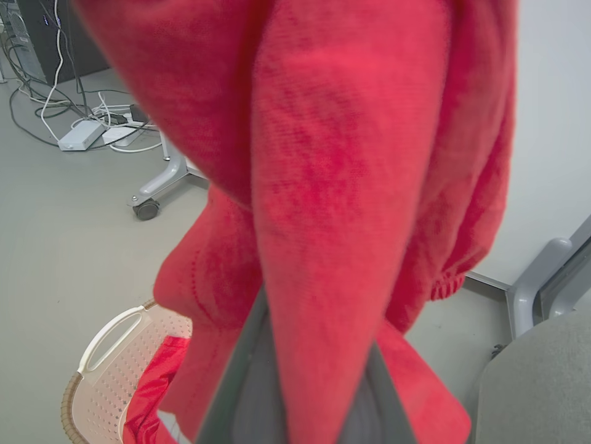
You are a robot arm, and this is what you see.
which is deeper the power block located at (80, 135) or the cream basket located at (103, 357) -> The power block
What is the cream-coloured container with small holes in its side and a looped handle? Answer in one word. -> Basket
Tell me the distance from the viewpoint to the seat located at (588, 377). No need to be exact. -> 27 cm
Is the distance from the camera to the spot at (35, 320) greater than the distance to the spot at (553, 204)? (Y/N) -> Y
I need to know: is the spot at (532, 274) over 100 cm from the camera? (Y/N) -> N
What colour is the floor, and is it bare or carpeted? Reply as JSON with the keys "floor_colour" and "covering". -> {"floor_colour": "grey", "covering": "bare"}
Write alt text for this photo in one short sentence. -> A gripper holds up a piece of red fabric beside a laundry basket on the floor.
